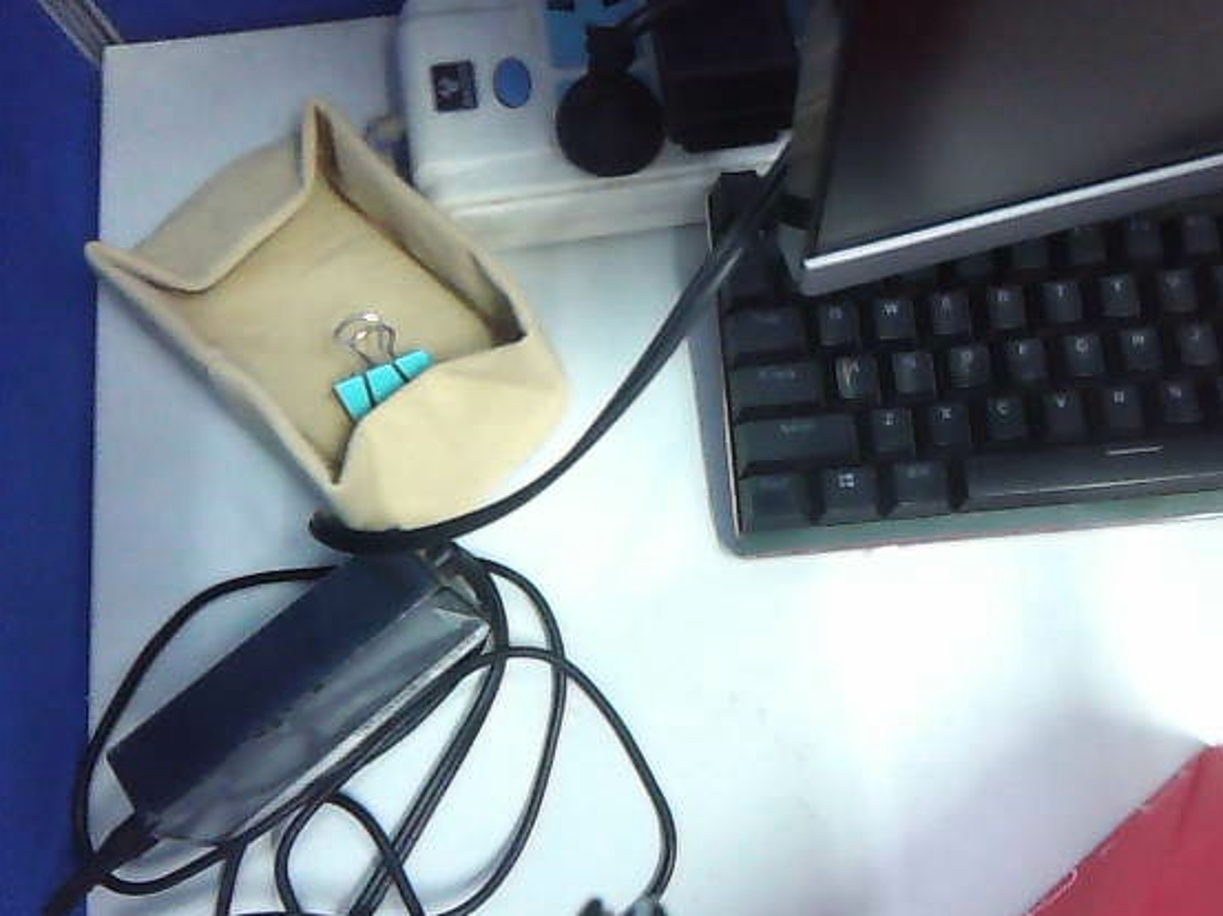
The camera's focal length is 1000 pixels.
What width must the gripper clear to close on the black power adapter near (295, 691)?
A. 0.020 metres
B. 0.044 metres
B
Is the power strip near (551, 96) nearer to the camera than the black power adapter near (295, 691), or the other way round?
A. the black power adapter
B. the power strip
A
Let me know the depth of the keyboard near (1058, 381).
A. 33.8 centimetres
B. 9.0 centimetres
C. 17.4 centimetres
A
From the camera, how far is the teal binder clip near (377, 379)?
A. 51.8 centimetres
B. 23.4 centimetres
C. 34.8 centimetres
C
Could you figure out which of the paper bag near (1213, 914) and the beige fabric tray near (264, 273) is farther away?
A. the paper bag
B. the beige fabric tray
B
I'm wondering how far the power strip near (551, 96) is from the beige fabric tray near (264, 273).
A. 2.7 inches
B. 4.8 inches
B
